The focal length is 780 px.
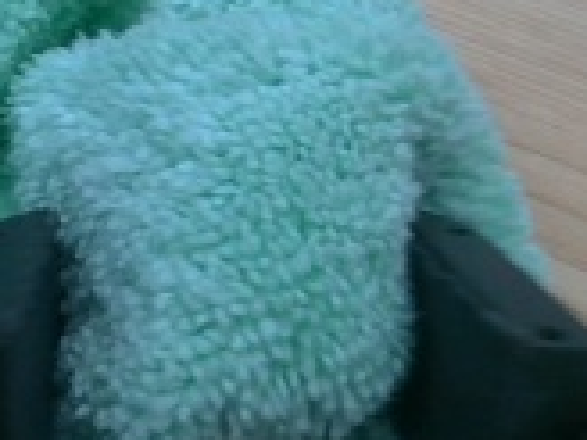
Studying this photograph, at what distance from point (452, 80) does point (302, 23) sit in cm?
2.1

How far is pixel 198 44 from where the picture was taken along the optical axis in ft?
0.305

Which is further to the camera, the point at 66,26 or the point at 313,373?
the point at 66,26

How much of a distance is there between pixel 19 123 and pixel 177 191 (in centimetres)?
2.4

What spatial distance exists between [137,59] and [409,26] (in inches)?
1.36

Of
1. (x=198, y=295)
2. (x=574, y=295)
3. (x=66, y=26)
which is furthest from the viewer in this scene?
(x=574, y=295)

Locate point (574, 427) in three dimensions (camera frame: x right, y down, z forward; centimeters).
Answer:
(2.4, 1.8, 7.4)

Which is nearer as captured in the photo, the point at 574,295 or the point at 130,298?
the point at 130,298

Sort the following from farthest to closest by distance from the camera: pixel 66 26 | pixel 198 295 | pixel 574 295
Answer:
1. pixel 574 295
2. pixel 66 26
3. pixel 198 295

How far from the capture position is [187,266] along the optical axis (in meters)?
0.081

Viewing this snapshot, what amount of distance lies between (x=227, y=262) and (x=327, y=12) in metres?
0.036

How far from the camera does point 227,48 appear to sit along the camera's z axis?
3.65 inches

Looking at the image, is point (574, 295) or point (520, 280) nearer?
point (520, 280)

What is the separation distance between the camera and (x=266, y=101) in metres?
0.089

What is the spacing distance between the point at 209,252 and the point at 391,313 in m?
0.021

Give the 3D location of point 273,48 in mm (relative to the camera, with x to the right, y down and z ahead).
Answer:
(-3, -20, 93)

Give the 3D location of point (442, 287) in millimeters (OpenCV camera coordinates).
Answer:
(15, 7, 84)

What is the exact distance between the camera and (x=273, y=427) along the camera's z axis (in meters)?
0.082

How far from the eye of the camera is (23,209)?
0.303 ft

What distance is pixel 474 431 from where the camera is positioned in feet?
0.257

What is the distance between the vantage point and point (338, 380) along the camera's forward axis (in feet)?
0.273

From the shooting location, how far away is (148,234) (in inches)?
3.24

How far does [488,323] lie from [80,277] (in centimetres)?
4.2
